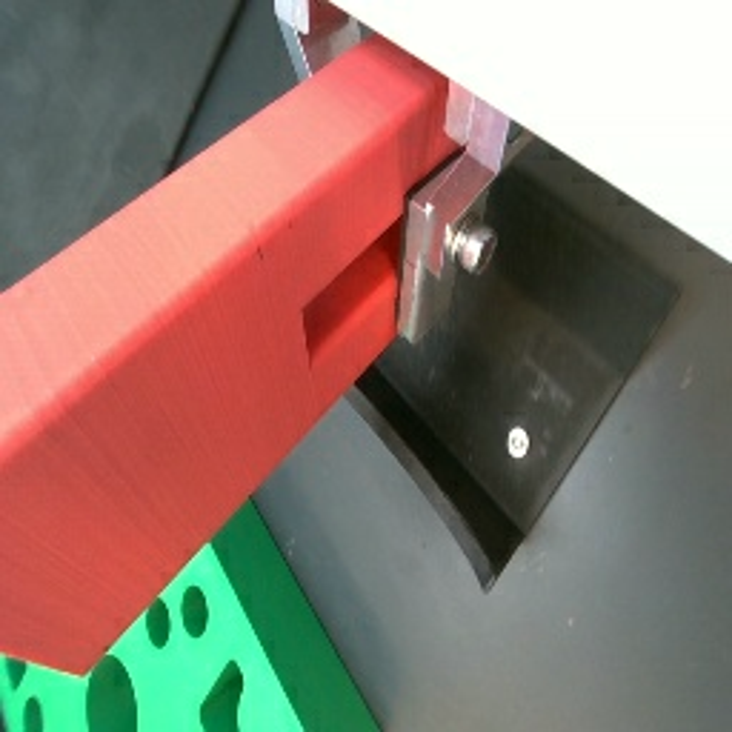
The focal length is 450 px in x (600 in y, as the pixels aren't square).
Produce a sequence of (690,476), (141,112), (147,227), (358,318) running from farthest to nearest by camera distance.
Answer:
(141,112)
(690,476)
(358,318)
(147,227)

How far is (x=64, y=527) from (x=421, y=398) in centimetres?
18.2

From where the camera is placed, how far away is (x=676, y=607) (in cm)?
18.8

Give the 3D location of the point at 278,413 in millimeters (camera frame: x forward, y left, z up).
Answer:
(119, 21, -9)

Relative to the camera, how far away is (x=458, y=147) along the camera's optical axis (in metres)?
0.13

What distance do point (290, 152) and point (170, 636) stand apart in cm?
24.1

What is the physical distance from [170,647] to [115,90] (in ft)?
0.97

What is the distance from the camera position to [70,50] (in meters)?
0.32

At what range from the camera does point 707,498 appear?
0.19m

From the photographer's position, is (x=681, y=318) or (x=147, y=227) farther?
(x=681, y=318)

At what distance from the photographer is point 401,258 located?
133mm

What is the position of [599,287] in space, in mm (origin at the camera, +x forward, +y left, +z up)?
(188, -102, 26)

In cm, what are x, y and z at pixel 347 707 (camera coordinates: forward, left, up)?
(24.0, 0.5, -13.8)

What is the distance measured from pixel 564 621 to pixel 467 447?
0.07 metres

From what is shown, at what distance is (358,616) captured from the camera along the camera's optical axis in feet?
0.84

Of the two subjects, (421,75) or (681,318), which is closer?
(421,75)

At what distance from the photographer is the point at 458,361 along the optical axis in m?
0.23

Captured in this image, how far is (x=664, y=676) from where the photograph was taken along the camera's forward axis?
188 mm

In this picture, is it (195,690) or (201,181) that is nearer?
(201,181)

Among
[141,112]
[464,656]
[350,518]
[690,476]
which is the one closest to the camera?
[690,476]

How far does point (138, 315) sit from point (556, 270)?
17.8 centimetres

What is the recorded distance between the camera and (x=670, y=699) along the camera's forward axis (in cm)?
18.7

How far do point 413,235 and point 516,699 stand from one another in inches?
7.26
